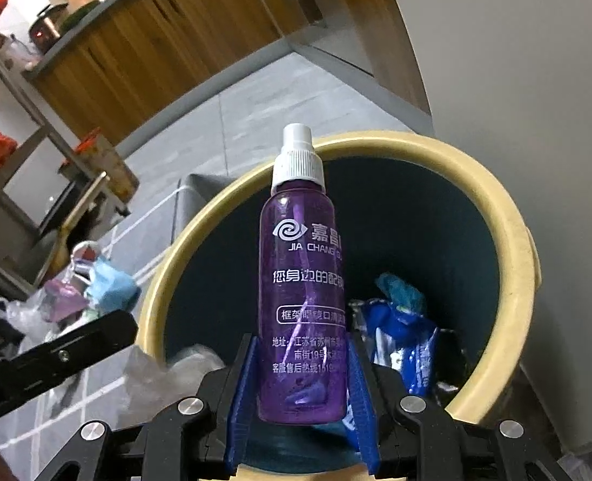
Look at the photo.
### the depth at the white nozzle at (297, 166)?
That's 13.3 cm.

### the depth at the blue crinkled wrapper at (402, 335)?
That's 28.8 cm.

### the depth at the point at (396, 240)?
That's 29.5 cm.

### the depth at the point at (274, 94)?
That's 117.6 cm.

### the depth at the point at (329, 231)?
That's 12.2 cm.

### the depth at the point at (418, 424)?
That's 6.6 cm.

